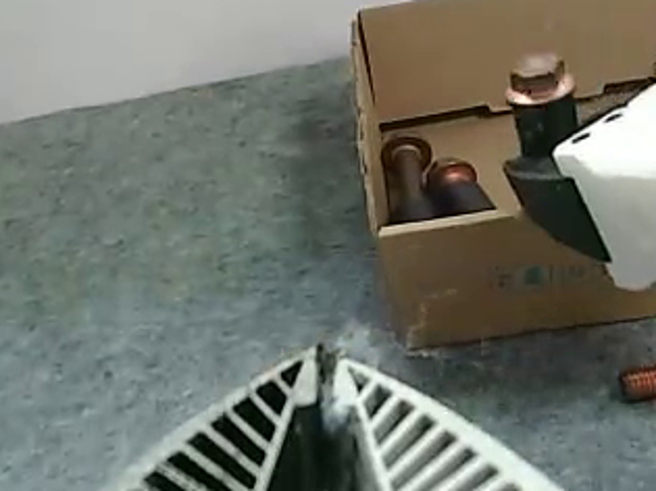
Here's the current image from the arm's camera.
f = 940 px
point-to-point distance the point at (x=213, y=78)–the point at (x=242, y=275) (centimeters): 16
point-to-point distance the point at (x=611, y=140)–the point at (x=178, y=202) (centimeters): 23
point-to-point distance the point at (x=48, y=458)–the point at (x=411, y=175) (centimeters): 16
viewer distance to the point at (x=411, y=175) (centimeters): 36
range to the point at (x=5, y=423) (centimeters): 32
